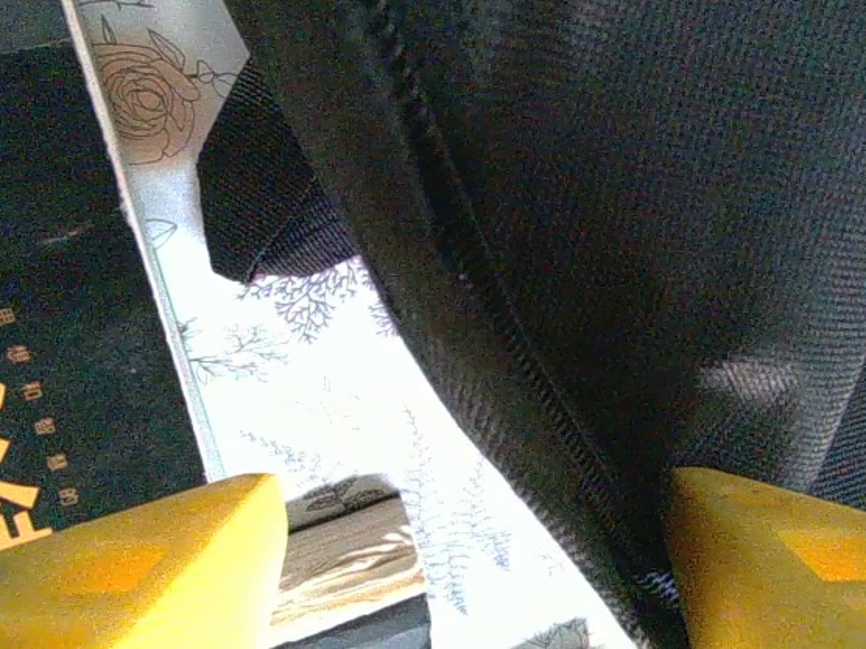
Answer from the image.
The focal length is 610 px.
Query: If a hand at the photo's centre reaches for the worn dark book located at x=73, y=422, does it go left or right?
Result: left
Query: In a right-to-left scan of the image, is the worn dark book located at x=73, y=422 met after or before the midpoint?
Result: after
